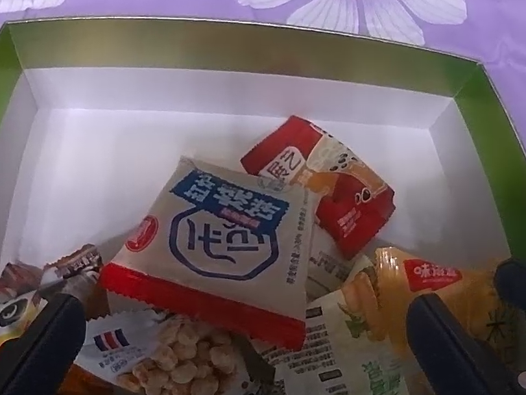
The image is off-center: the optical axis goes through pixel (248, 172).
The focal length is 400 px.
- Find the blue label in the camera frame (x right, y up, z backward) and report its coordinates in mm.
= (-8, -24, -147)
